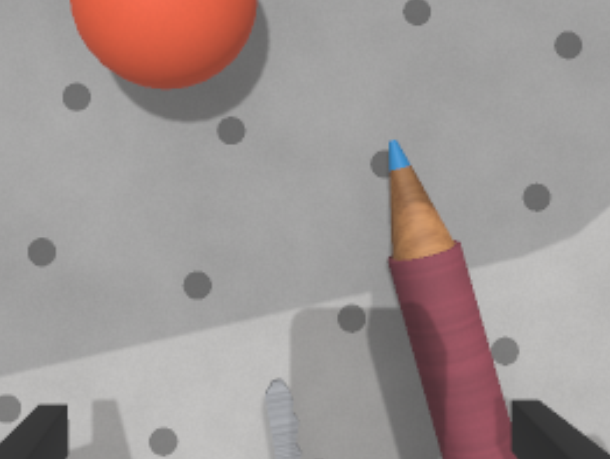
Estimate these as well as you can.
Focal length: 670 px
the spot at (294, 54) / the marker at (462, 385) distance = 3.6 inches
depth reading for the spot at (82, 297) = 6.8 inches
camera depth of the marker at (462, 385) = 6.5 inches
